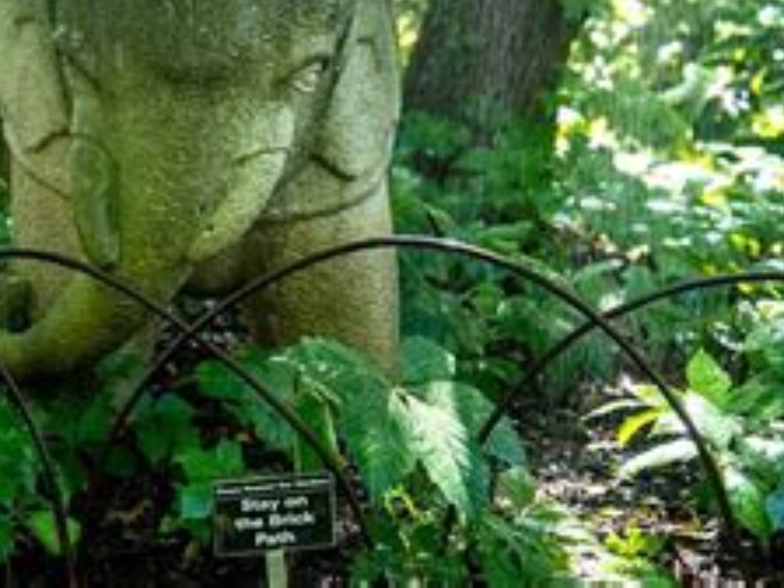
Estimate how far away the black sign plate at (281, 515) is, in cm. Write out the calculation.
Opposite edges: (211, 519), (336, 511)
Actual size ≈ 20.3 cm
Size in the image = √((336 - 211)² + (519 - 511)²) = 125 px
Focal length ≈ 1730 px
Depth = focal length × actual size / size in the image = 1730 × 20.3 / 125 = 281.0 cm
